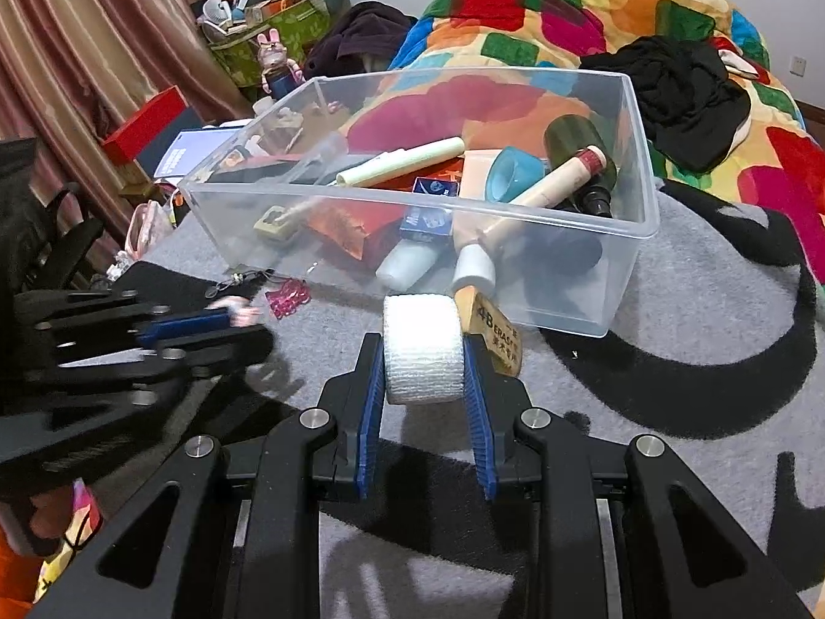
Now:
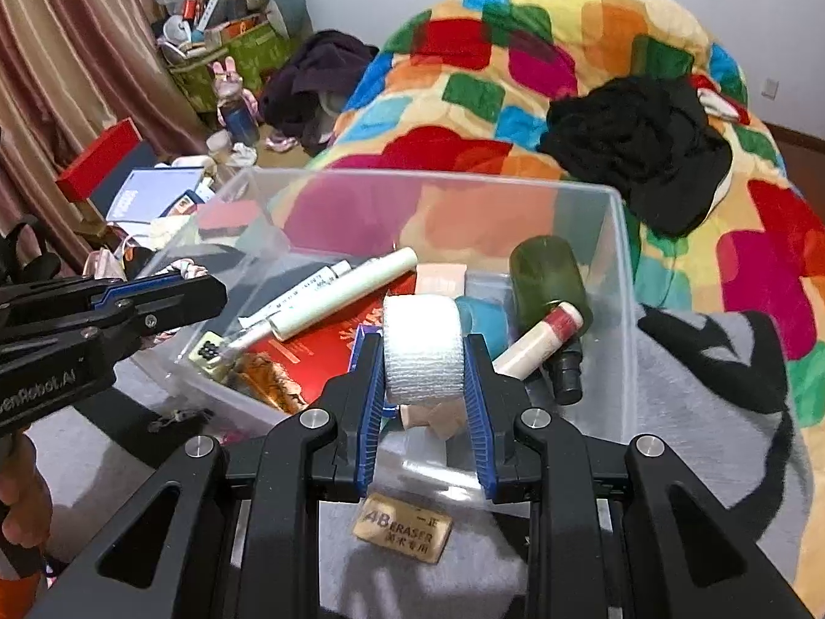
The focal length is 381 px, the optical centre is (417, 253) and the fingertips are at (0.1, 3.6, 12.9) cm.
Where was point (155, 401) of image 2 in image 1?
[215, 273]
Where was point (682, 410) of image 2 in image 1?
[704, 254]
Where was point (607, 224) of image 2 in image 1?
[624, 107]
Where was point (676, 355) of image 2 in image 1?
[695, 211]
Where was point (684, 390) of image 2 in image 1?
[704, 235]
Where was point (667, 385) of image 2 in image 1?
[689, 232]
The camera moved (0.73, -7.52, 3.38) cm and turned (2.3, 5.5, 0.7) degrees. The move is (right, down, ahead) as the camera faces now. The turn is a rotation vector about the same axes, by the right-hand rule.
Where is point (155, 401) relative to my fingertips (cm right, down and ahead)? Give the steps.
Same point in image 1: (215, 273)
Lens distortion: too large to triangulate
Depth ≈ 20.2 cm
Right of the camera ≈ -18.1 cm
Down from the camera ≈ 10.2 cm
From the fingertips = (right, down, depth) - fingertips = (-18.1, 10.2, 20.2) - (0.1, 3.6, 12.9) = (-18.2, 6.6, 7.3) cm
Is that point where the fingertips would close? no
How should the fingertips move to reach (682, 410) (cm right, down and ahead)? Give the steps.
Same point in image 1: (704, 254)
Lens distortion: too large to triangulate
Depth ≈ 14.9 cm
Right of the camera ≈ 13.7 cm
Down from the camera ≈ 8.1 cm
From the fingertips = (right, down, depth) - fingertips = (13.7, 8.1, 14.9) - (0.1, 3.6, 12.9) = (13.6, 4.5, 2.0) cm
Is that point where the fingertips would close? no
